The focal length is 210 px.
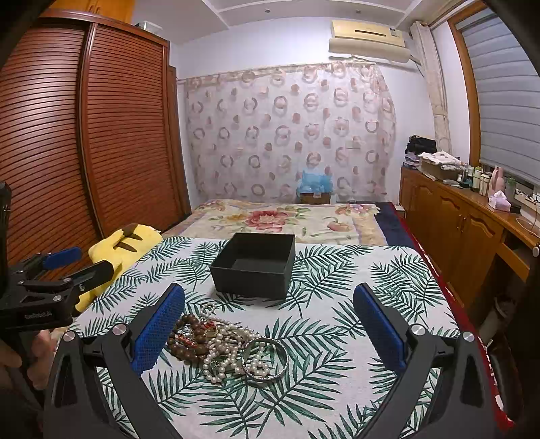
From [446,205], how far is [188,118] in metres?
2.692

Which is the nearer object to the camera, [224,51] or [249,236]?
[249,236]

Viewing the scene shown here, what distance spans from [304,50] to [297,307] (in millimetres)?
2398

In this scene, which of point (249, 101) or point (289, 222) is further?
point (249, 101)

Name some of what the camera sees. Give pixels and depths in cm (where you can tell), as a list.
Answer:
- printed cloth table cover (354, 280): 35.2 cm
- matt black box (254, 266)

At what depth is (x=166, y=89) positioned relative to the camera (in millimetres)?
1102

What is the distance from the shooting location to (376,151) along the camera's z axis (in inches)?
73.22

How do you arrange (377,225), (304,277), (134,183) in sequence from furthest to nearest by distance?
(377,225), (134,183), (304,277)

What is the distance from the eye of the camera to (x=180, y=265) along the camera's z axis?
44.2 cm

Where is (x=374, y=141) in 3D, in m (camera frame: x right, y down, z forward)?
(1.091, -0.893, 1.827)

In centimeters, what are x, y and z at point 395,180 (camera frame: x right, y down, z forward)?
(140.4, -52.5, 195.5)

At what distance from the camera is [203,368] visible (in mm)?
215

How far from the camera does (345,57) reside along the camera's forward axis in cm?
151.8

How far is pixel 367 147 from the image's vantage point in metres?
1.872

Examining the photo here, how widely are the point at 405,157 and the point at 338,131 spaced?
805 mm

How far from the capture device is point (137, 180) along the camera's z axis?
1012mm

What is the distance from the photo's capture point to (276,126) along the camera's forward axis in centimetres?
199.6

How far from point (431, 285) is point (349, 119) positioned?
2017 mm
